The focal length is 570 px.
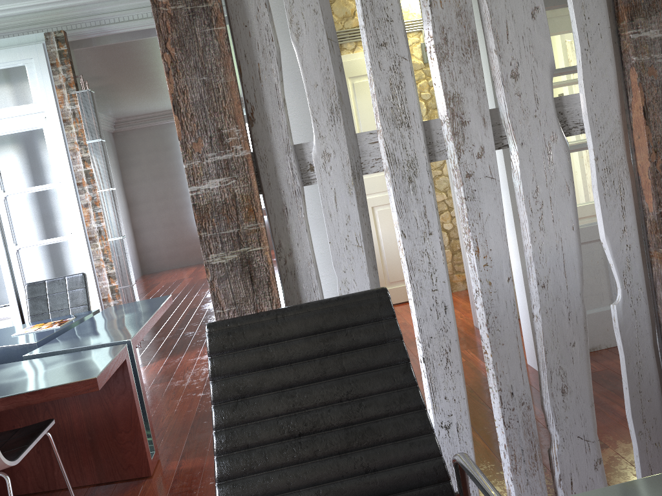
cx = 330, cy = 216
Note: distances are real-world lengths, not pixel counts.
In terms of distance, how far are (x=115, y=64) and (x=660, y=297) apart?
21.3 ft

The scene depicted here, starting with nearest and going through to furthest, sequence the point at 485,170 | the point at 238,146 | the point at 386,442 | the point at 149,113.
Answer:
the point at 386,442, the point at 238,146, the point at 485,170, the point at 149,113

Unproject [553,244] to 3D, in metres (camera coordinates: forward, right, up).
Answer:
(1.67, 0.65, -0.08)

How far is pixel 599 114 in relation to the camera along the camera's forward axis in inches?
65.2

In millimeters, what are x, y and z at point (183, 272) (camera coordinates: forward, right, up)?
(10350, -2659, -1017)

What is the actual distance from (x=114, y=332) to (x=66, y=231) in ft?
6.00

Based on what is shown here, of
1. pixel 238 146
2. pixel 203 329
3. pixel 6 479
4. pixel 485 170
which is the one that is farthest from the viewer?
pixel 203 329

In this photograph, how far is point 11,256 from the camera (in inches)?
180

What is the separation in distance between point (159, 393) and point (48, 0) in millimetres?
3072

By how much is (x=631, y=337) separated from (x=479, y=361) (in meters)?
1.85

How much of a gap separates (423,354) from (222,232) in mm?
667

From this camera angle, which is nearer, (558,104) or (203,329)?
(558,104)

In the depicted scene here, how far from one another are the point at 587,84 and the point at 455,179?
47 centimetres

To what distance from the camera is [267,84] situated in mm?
1554

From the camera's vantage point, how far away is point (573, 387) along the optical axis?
1698 millimetres

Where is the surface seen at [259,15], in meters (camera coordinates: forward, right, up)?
(1.54, -0.19, 0.54)

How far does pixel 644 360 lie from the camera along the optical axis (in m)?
1.71

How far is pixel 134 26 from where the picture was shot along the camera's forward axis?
4809mm

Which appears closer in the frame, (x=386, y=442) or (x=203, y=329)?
(x=386, y=442)

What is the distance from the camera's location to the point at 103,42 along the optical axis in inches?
201

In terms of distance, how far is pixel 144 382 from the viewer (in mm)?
4325

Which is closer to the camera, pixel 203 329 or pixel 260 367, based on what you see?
pixel 260 367

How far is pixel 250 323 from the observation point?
126cm
